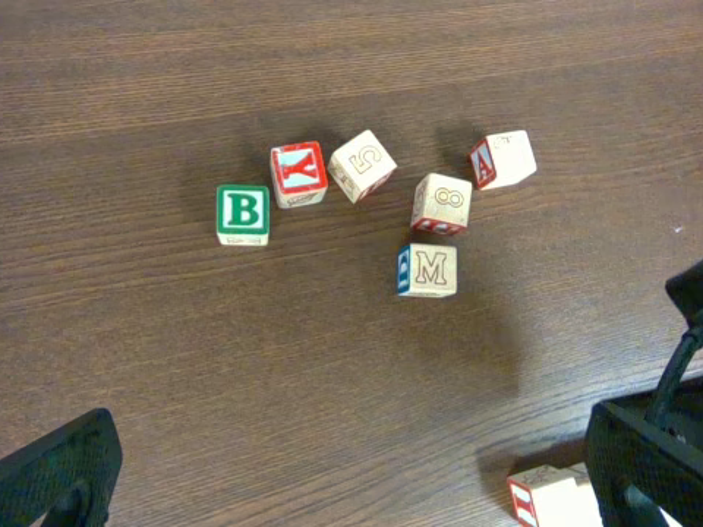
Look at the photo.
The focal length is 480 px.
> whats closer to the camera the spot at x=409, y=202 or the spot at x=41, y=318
the spot at x=41, y=318
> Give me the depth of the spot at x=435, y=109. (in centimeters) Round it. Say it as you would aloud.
thirty-five centimetres
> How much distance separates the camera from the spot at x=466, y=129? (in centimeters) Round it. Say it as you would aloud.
thirty-five centimetres
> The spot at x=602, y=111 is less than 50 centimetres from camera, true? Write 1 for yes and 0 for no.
1
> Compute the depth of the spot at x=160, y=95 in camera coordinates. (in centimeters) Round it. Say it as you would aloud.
thirty-two centimetres
